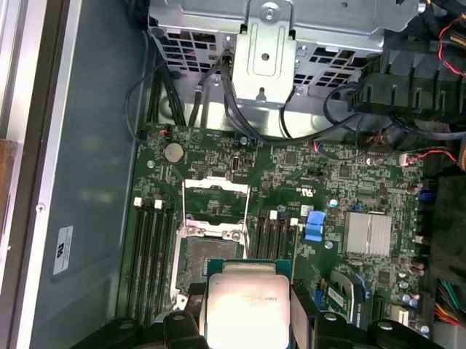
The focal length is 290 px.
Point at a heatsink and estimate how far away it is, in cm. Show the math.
Pixel: (368, 230)
Endpoints: (344, 232), (390, 236)
Apparent size = sqrt((390 - 344)^2 + (236 - 232)^2) = 46 px
Actual size ≈ 4.6 cm
Distance from the camera = focal length * actual size / apparent size = 290 * 4.6 / 46 = 29.0 cm
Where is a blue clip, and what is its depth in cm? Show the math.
Pixel: (316, 218)
Endpoints: (312, 240), (317, 210)
Apparent size = sqrt((317 - 312)^2 + (240 - 210)^2) = 30 px
Actual size ≈ 3.0 cm
Distance from the camera = focal length * actual size / apparent size = 290 * 3.0 / 30 = 29.0 cm
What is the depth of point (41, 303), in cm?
17.0
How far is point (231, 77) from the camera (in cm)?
24.0
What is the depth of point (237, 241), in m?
0.295
